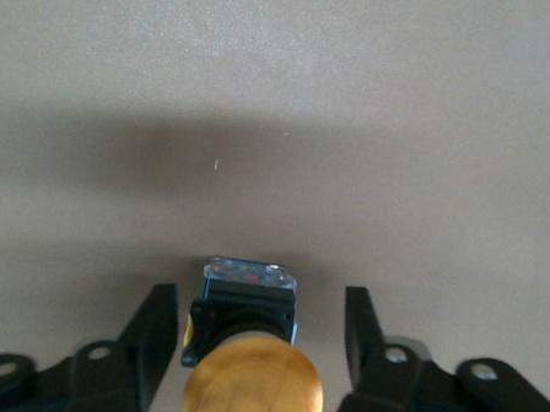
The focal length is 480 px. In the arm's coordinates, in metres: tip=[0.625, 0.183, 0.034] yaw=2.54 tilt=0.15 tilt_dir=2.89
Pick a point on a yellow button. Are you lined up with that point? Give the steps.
Yellow button: pixel (252, 383)
Spot straight below the gripper: (264, 311)
Gap right in the image ≈ -0.006 m
Gap up in the image ≈ -0.003 m
Image right, in the arm's axes = (cos(yaw), sin(yaw)) = (cos(2.54), sin(2.54)) = (-0.824, 0.566)
Image up, in the arm's axes = (-sin(yaw), cos(yaw)) = (-0.566, -0.824)
Move = gap right * image right + gap up * image up = -0.006 * (-0.824, 0.566) + (-0.003) * (-0.566, -0.824) = (0.007, -0.001) m
Goal = tip + move = (0.625, 0.183) + (0.007, -0.001) = (0.632, 0.182) m
Distance to move = sqrt(0.007^2 + (-0.001)^2) = 0.007 m
Lined up (within 0.02 m)? 0.007 < 0.02, so yes
